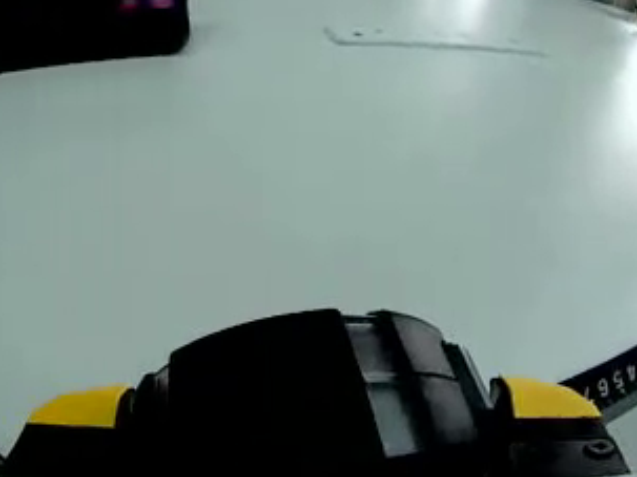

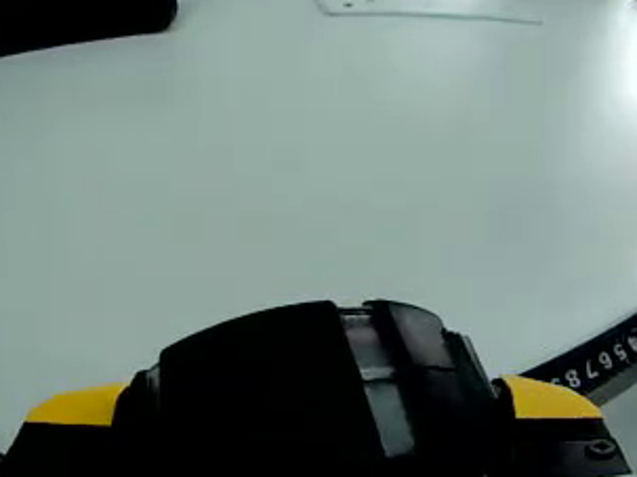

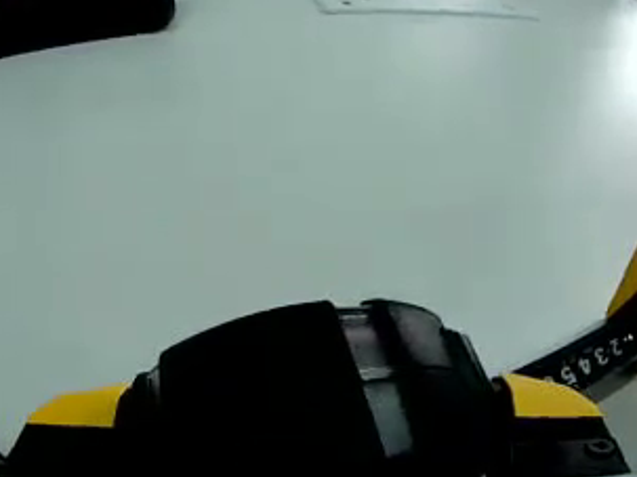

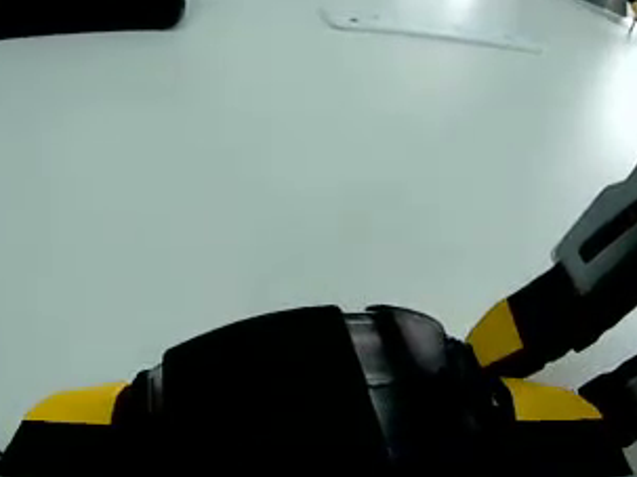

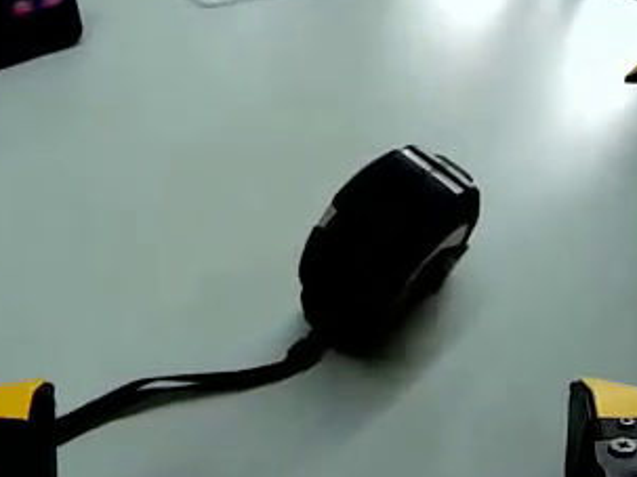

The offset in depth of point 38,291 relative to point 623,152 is -186 mm.
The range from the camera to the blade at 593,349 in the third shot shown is 156 mm.
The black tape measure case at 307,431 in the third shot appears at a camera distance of 73 mm.
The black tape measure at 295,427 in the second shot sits 71 mm from the camera.
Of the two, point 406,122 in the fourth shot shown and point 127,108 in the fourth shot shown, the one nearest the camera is point 127,108 in the fourth shot shown.
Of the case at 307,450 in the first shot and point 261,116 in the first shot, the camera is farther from point 261,116 in the first shot.
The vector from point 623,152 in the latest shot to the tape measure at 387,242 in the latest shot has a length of 384 mm.
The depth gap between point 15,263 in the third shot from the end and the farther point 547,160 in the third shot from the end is 87 mm.
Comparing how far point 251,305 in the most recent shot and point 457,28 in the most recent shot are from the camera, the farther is point 457,28 in the most recent shot.
